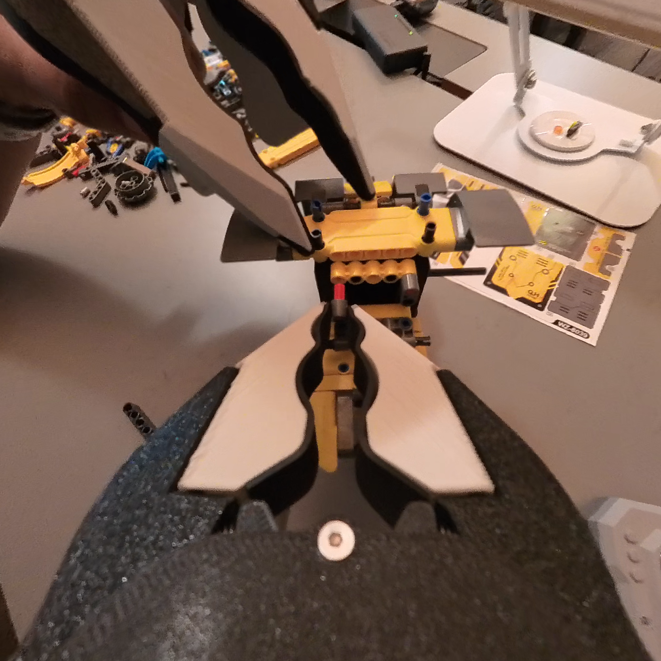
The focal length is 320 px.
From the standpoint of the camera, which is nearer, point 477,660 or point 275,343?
point 477,660

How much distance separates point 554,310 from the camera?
0.816 ft

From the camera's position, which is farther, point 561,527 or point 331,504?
point 331,504

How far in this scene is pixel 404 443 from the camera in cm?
7.2

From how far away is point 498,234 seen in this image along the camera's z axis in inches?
5.03

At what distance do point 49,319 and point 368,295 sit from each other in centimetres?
29.1

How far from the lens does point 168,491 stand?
6.4cm

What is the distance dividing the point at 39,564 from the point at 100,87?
267mm

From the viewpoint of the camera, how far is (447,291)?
0.266m

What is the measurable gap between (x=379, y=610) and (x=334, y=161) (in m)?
0.155

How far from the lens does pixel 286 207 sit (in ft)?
0.412

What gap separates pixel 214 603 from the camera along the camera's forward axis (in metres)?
0.045

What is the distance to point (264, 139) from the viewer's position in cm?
17.5

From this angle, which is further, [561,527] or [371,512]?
[371,512]

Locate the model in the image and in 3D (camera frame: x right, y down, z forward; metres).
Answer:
[378, 225], at (0.022, -0.048, 0.145)

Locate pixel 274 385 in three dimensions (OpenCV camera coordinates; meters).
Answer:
(-0.015, 0.015, 0.089)

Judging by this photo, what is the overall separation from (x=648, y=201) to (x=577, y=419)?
0.230m

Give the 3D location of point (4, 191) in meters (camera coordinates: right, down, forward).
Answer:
(-0.247, -0.105, 0.256)
